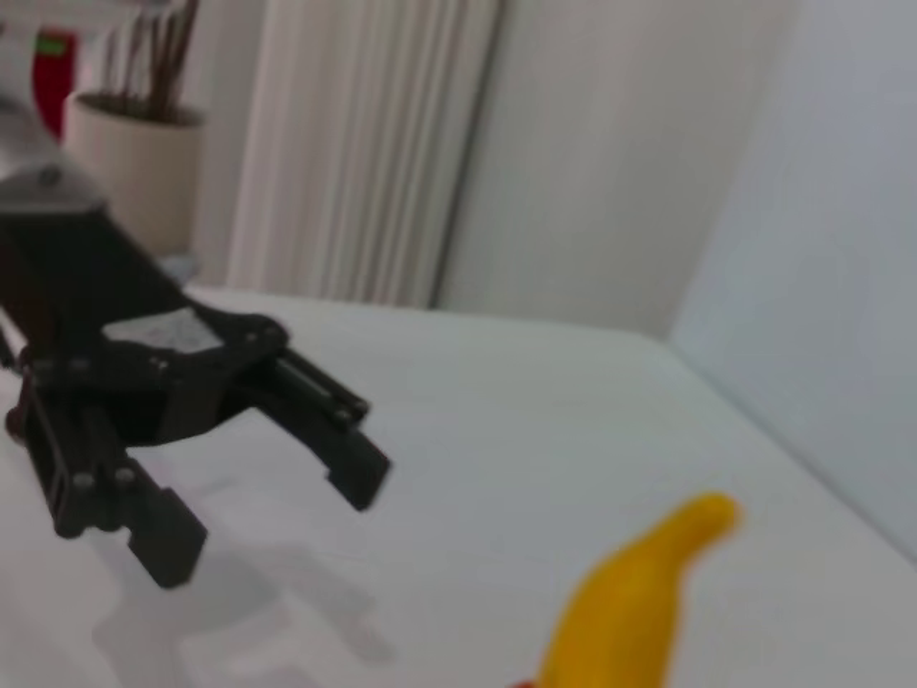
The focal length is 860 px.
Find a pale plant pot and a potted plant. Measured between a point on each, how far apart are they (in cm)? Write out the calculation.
Pale plant pot: at (145, 164), depth ≈ 175.0 cm
Potted plant: at (132, 135), depth ≈ 171.9 cm
Offset in the image plane ≈ 5.1 cm
Depth offset = 175.0 - 171.9 = 3.1 cm
Straight-line distance = √(offset in the image plane² + depth offset²) = √(5.1² + 3.1²) = 6.0 cm
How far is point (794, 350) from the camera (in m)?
0.61
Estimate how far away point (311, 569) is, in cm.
37.7
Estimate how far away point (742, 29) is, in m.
0.97
